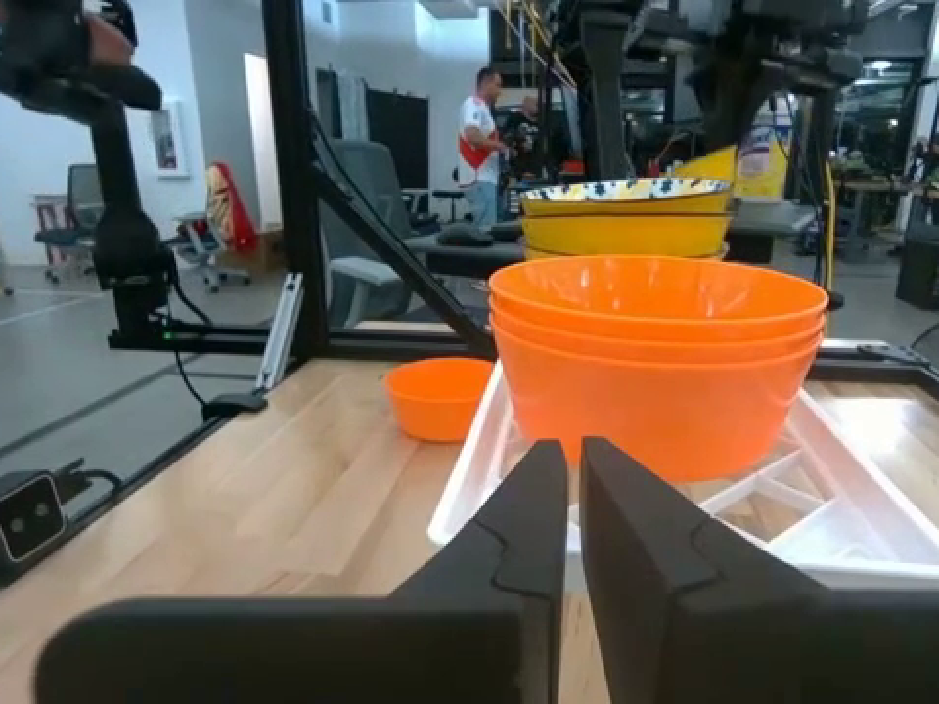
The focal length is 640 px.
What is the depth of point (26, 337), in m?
3.868
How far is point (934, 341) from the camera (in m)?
2.603
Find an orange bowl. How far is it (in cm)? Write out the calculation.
Pixel: (695, 417)
Opposite edges: (514, 401), (787, 413)
Size in the image = √((787 - 514)² + (413 - 401)²) = 273 px
True size ≈ 8.5 cm
Depth = focal length · true size / size in the image = 640 · 8.5 / 273 = 19.9 cm
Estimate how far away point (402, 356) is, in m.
0.793
